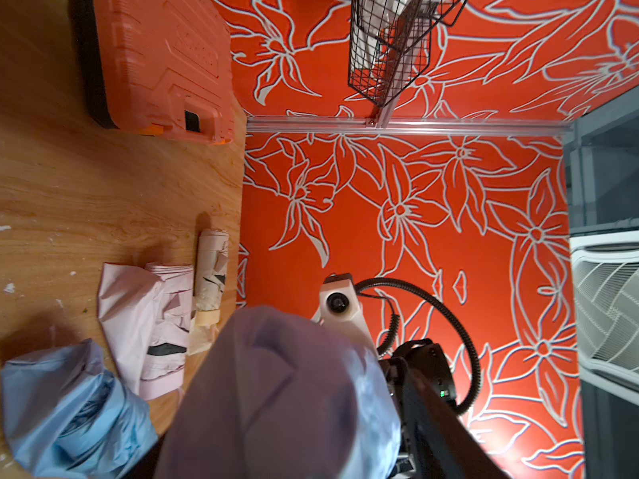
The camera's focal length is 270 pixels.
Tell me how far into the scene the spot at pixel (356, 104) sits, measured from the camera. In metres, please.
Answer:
That's 0.733 m.
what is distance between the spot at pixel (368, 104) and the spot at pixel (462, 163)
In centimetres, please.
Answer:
About 32.9 cm, straight-line.
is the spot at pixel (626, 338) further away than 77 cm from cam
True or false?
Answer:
true
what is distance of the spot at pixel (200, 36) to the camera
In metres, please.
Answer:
Roughly 0.360 m.
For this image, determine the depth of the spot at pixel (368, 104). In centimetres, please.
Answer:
73.7 cm from the camera.
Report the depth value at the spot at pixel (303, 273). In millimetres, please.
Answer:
Close to 797 mm.
